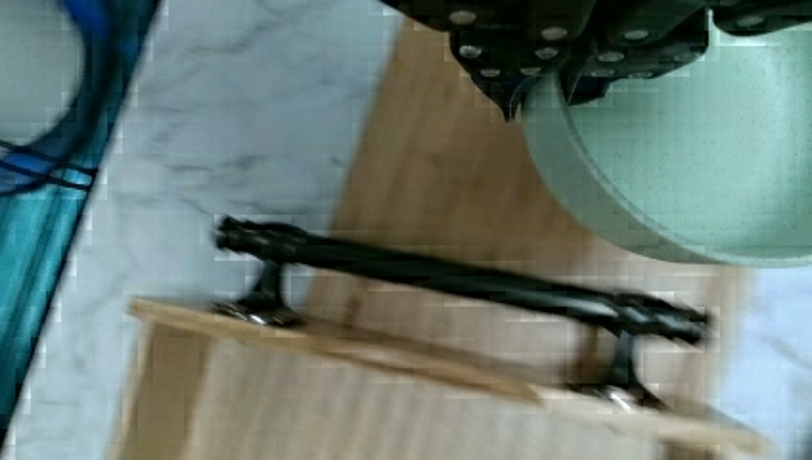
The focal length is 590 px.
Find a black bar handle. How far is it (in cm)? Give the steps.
Location: (640, 315)
Edges: (216, 232), (707, 329)
Apparent size = sqrt((707 - 216)^2 + (329 - 232)^2) = 500 px
Real size ≈ 30.6 cm
Depth = focal length * real size / apparent size = 590 * 30.6 / 500 = 36.1 cm
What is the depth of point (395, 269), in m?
0.37
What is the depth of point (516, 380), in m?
0.34
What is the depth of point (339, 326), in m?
0.42
